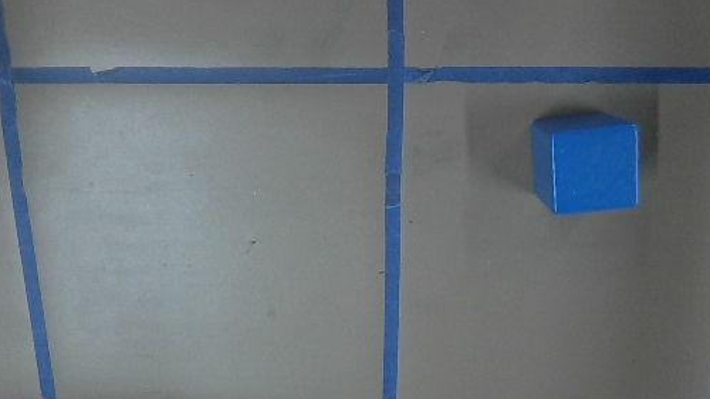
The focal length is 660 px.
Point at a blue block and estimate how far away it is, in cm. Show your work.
Position in the image: (584, 152)
Opposite edges: (534, 164), (638, 164)
Span in pixels = 638 - 534 = 104 px
Real span ≈ 5.9 cm
Distance from the camera = focal length × real span / span in pixels = 660 × 5.9 / 104 = 37.4 cm
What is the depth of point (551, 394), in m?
0.475
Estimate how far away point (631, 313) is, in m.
0.456
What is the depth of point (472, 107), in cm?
41.6
